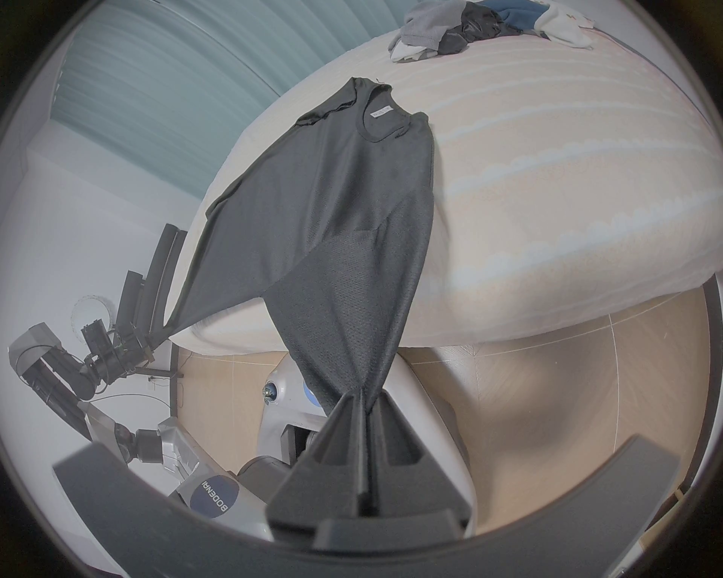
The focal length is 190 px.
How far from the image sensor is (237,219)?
362mm

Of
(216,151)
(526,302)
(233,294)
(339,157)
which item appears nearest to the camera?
(526,302)

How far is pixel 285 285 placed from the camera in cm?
18.5

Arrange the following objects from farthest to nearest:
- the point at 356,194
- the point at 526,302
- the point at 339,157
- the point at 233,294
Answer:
1. the point at 233,294
2. the point at 339,157
3. the point at 356,194
4. the point at 526,302

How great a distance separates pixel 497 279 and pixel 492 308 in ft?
0.085

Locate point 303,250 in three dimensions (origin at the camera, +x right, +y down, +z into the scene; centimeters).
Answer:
(-6.1, -4.2, 20.3)

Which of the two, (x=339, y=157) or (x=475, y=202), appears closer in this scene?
(x=475, y=202)

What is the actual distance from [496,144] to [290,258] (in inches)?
9.58

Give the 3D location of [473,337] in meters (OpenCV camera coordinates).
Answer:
(0.116, 0.050, 0.181)

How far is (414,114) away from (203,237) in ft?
1.859

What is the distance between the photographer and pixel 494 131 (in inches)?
5.24

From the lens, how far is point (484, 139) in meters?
0.137

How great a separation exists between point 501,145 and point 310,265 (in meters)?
0.212

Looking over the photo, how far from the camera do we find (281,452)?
0.341m

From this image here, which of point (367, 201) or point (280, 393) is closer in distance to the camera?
point (367, 201)

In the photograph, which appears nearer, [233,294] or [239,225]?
[233,294]

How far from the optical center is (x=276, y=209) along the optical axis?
0.278 meters

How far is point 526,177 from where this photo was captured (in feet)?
0.368

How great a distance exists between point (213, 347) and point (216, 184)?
0.771 metres

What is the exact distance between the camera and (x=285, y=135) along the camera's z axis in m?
0.376

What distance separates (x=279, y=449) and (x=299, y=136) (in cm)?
70.1

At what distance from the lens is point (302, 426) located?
338mm

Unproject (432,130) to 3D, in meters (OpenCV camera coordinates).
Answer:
(0.079, -0.175, 0.171)
